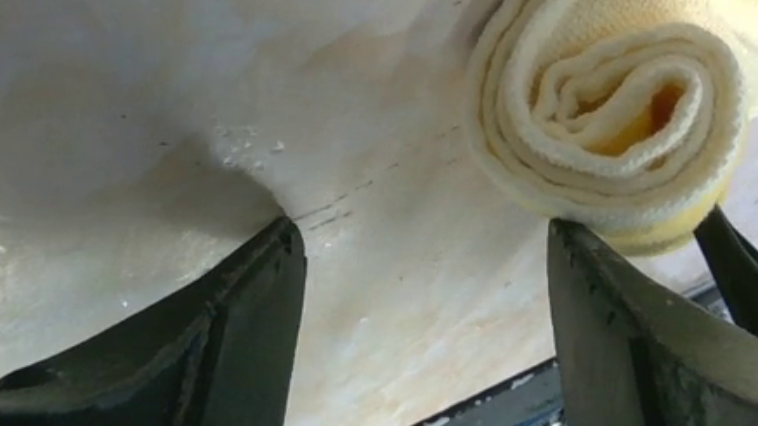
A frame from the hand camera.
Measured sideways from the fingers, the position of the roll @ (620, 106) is 3.7 cm right.
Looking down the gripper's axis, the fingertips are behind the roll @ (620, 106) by 1.4 cm.
